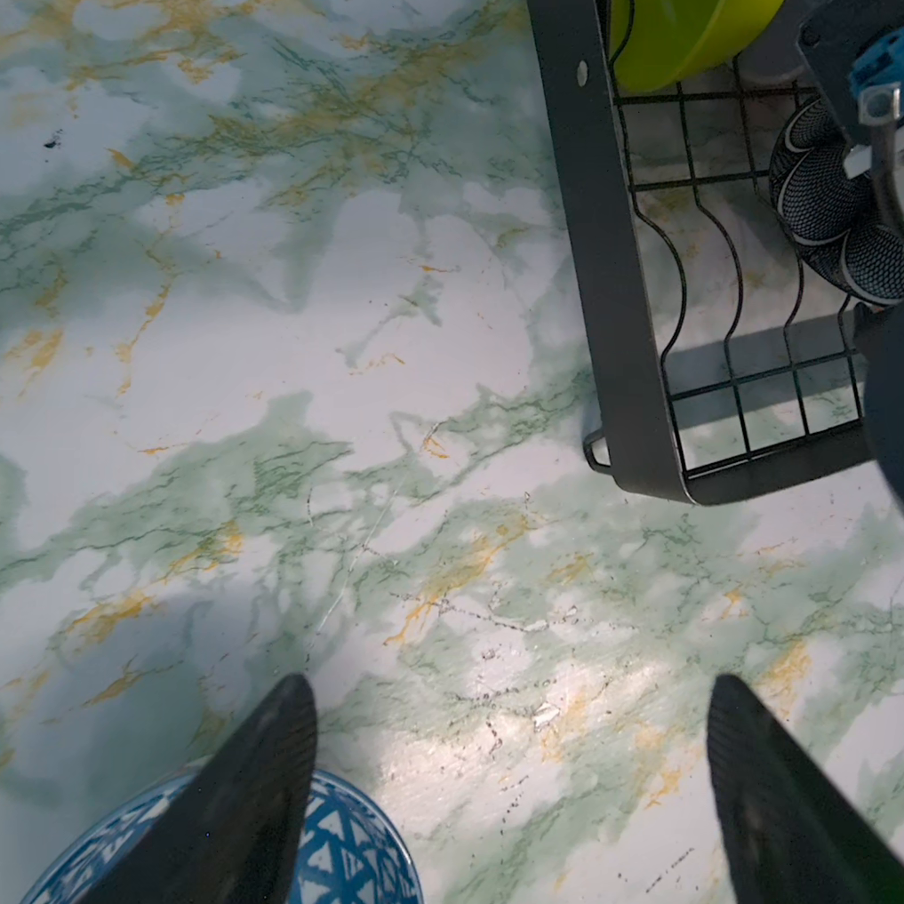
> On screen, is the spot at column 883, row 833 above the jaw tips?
no
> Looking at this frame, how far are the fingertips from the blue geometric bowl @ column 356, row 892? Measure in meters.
about 0.150m
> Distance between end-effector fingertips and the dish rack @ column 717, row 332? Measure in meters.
about 0.249m
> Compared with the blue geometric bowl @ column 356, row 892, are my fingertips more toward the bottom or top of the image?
top
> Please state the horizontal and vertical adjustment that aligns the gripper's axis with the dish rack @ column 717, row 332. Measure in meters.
right: 0.112m; down: 0.034m
